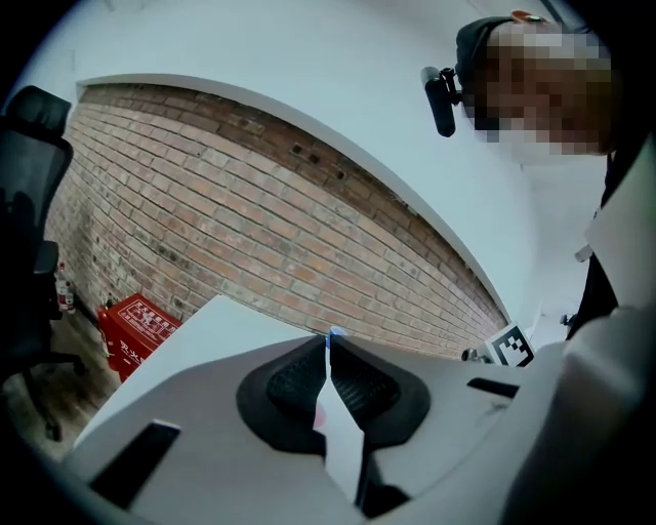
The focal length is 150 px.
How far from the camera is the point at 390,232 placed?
0.67 meters

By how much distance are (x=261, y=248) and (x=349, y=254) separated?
0.35m

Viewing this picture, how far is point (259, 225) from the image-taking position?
1.774 feet

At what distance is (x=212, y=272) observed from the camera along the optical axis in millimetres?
520

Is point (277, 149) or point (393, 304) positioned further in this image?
point (393, 304)

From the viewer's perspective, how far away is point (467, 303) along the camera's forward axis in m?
0.95

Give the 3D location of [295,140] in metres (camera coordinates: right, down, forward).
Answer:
(-0.128, -0.472, 0.518)

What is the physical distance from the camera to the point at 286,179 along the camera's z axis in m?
0.54

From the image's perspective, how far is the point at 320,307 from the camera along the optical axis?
0.64m

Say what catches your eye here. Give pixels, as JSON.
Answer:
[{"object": "red box", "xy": [138, 337]}]

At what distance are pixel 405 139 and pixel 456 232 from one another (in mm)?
467

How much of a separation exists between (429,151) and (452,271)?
0.72m

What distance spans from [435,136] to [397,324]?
93.9 cm

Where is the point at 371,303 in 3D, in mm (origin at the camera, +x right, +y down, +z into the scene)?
(206, 204, 705)

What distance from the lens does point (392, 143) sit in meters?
0.46

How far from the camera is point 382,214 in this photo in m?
0.65

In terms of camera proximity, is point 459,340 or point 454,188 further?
point 459,340

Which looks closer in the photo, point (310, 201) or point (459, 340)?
point (310, 201)
